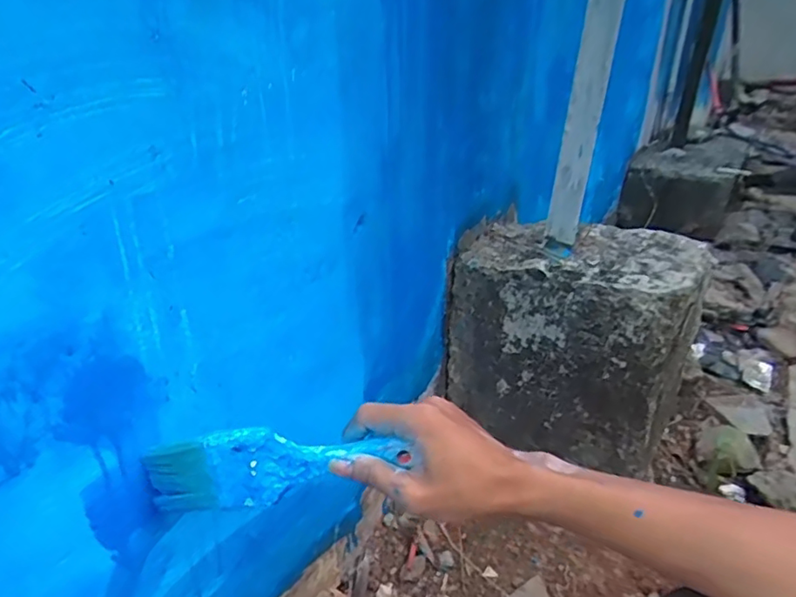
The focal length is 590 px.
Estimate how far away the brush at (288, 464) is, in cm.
42.1
